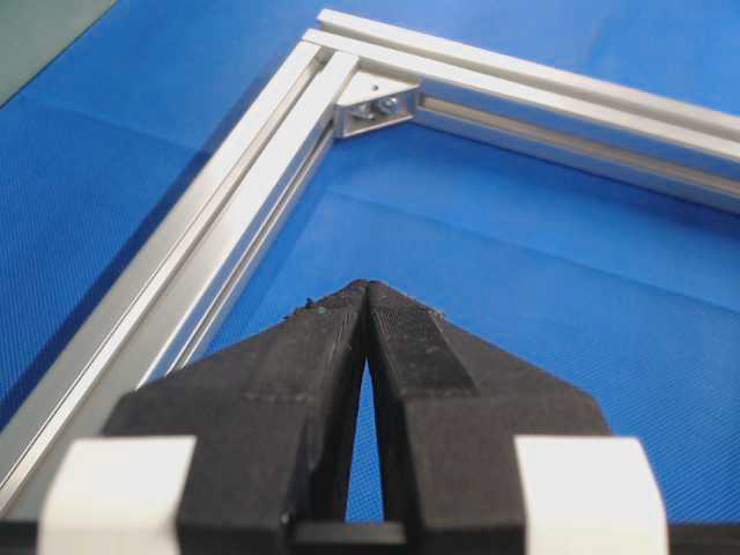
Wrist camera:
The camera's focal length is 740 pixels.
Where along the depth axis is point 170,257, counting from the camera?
26.4 cm
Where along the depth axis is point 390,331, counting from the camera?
11.0 cm
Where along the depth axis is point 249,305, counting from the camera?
27.9 cm
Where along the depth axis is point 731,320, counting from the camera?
28.8 cm
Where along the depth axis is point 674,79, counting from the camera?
38.7 cm
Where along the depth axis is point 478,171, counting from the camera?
33.4 cm
